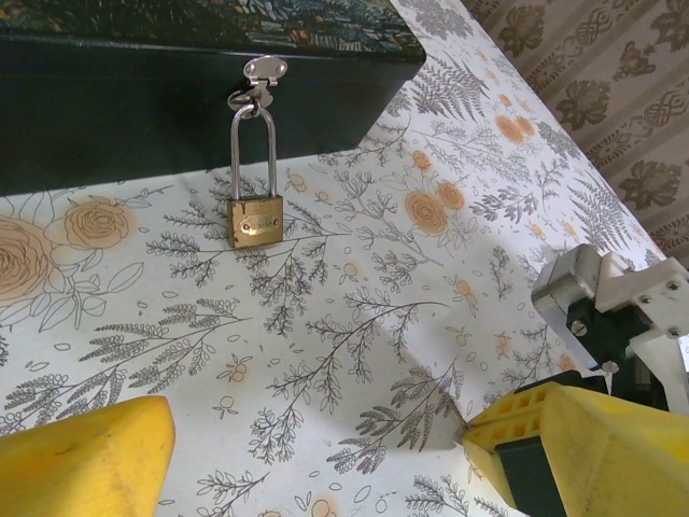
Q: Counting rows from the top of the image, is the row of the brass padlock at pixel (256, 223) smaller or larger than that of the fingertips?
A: smaller
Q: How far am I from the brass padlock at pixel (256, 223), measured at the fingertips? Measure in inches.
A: 5.9
